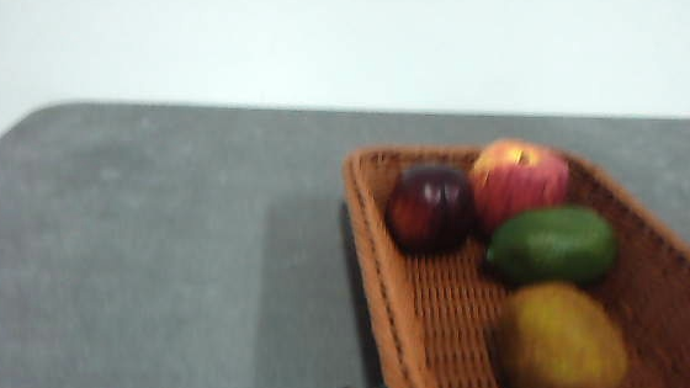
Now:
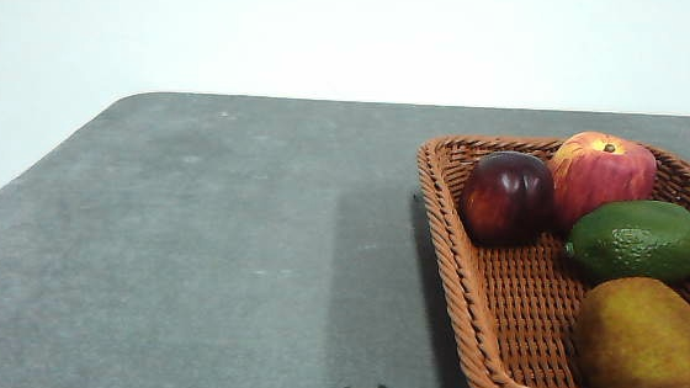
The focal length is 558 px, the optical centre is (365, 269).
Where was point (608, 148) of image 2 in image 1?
[522, 159]
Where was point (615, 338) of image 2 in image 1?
[531, 343]
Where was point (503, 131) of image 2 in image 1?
[427, 137]
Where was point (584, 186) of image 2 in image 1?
[502, 195]
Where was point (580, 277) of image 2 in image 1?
[503, 280]
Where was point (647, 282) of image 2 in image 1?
[559, 290]
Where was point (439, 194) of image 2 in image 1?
[363, 209]
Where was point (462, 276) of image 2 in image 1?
[385, 291]
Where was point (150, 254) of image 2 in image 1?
[67, 277]
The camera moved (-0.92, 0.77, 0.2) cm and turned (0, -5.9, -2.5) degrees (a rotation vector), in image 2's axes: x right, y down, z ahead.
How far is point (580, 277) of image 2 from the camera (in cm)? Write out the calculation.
Match in image 1: (503, 280)
Lens distortion: small
With the camera's turn undone = (503, 280) rotated by (0, 5.9, 2.5) degrees = (565, 288)
Shift in x = 565 − 580 = -15 px
Pixels from centre = 565 − 365 = 200 px
Depth = (focal length × move right − pixels from centre × move ahead) / shift = (558 × (-0.92) − 200 × 0.2) / (-15) = (-513.36 − 40) / (-15) = -553.36 / (-15) = 36.9 cm
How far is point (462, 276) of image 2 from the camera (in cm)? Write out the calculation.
Match in image 1: (385, 291)
Lens distortion: small
With the camera's turn undone = (385, 291) rotated by (0, 5.9, 2.5) degrees = (442, 293)
Shift in x = 442 − 462 = -20 px
Pixels from centre = 442 − 365 = 77 px
Depth = (focal length × move right − pixels from centre × move ahead) / shift = (558 × (-0.92) − 77 × 0.2) / (-20) = (-513.36 − 15.4) / (-20) = -528.76 / (-20) = 26.4 cm
